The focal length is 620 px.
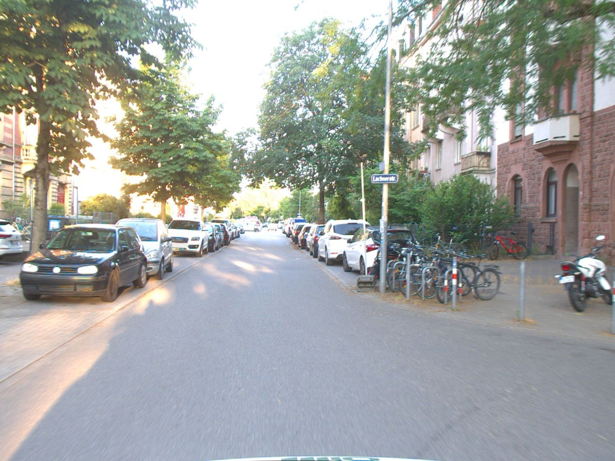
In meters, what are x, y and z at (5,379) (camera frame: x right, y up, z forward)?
(-3.11, -1.46, 6.35)

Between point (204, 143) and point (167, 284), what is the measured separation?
16.2 meters

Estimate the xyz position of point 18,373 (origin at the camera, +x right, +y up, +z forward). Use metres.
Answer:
(-3.13, -1.48, 6.69)

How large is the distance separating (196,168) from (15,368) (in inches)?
921

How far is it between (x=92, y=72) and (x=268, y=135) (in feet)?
89.7

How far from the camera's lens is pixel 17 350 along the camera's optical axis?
307 inches

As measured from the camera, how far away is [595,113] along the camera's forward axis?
2297 cm

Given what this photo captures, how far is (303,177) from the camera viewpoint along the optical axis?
40.8m

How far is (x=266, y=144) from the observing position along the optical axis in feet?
138

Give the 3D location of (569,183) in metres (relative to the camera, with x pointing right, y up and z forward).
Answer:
(10.59, 1.81, 25.27)

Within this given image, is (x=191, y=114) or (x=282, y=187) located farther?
(x=282, y=187)

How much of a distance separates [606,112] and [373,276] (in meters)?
12.6

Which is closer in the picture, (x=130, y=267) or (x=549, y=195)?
(x=130, y=267)

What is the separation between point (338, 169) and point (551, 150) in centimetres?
1701

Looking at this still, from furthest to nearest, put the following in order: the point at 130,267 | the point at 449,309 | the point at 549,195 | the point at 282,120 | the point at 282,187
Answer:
the point at 282,187, the point at 282,120, the point at 549,195, the point at 130,267, the point at 449,309

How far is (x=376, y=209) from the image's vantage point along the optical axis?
1258 inches

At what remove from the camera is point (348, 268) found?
800 inches

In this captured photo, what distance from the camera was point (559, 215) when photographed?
1003 inches

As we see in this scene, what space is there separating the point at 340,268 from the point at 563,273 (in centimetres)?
1045

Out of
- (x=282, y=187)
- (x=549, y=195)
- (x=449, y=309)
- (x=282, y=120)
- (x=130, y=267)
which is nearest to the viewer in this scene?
(x=449, y=309)

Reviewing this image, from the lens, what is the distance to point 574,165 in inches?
994

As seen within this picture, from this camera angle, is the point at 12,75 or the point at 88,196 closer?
the point at 12,75

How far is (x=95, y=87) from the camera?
1562cm
